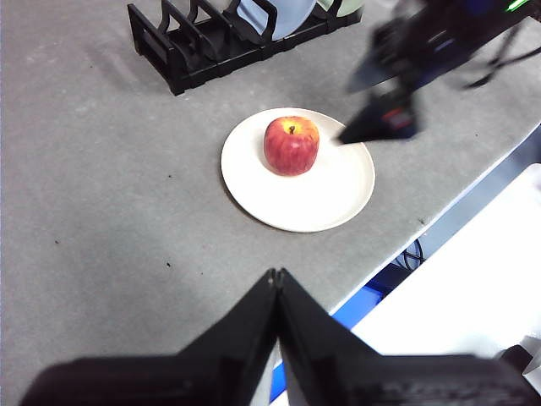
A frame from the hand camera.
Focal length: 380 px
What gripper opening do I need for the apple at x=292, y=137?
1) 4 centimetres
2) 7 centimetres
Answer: 2
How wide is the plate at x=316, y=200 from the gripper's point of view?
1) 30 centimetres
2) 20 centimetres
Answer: 2
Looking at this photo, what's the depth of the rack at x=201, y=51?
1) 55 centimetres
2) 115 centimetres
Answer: 1
